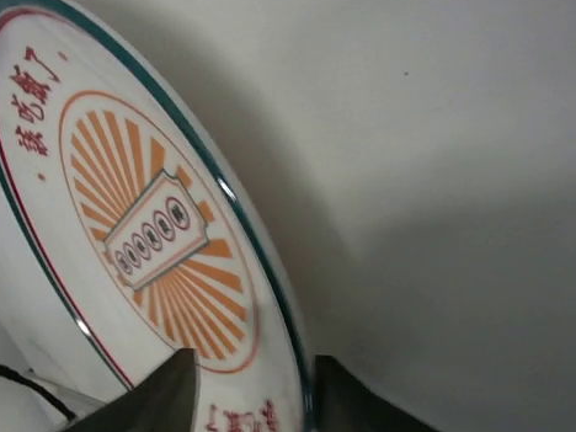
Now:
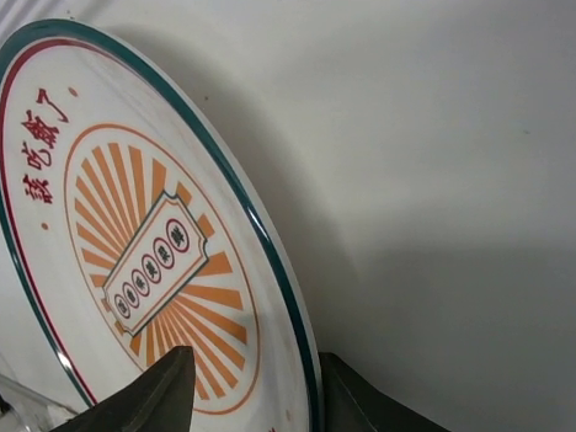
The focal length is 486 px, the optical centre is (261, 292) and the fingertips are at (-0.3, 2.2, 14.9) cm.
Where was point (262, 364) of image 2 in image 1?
[259, 343]
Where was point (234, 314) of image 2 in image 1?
[233, 294]
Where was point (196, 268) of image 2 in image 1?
[196, 247]
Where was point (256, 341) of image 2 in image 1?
[254, 322]
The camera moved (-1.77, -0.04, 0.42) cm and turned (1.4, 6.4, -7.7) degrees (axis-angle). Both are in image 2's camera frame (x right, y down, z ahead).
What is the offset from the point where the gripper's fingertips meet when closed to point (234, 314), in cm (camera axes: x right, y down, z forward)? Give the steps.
Match in image 1: (233, 294)
Lens distortion: small
Corrected for the turn = (233, 294) rotated by (-1.4, -6.4, 7.7) degrees = (177, 298)
Parallax in x = 177 − 234 = -57 px
Pixels from centre = 177 − 261 = -84 px
Depth = (focal length × move right − pixels from centre × move ahead) / parallax = (486 × (-1.77) − (-84) × 0.42) / (-57) = (-860.22 − (-35.28)) / (-57) = -824.94 / (-57) = 14.5 cm
Right of the camera = (x − centre x) × depth / focal length = (234 − 261) × 14.5 / 486 = -0.8 cm
Down from the camera = (y − centre y) × depth / focal length = (314 − 292) × 14.5 / 486 = 0.7 cm
From the fingertips = (right, down, depth) − fingertips = (-0.8, 0.7, 14.5) − (-0.3, 2.2, 14.9) = (-0.5, -1.5, -0.4) cm
Between the fingers? maybe
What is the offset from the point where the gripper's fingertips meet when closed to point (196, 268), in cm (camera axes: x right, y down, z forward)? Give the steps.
Match in image 1: (196, 247)
Lens distortion: small
Corrected for the turn = (196, 247) rotated by (-1.4, -6.4, 7.7) degrees = (146, 246)
Parallax in x = 146 − 196 = -50 px
Pixels from centre = 146 − 261 = -115 px
Depth = (focal length × move right − pixels from centre × move ahead) / parallax = (486 × (-1.77) − (-115) × 0.42) / (-50) = (-860.22 − (-48.3)) / (-50) = -811.92 / (-50) = 16.2 cm
Right of the camera = (x − centre x) × depth / focal length = (196 − 261) × 16.2 / 486 = -2.2 cm
Down from the camera = (y − centre y) × depth / focal length = (268 − 292) × 16.2 / 486 = -0.8 cm
From the fingertips = (right, down, depth) − fingertips = (-2.2, -0.8, 16.2) − (-0.3, 2.2, 14.9) = (-1.9, -3.0, 1.3) cm
Between the fingers? no
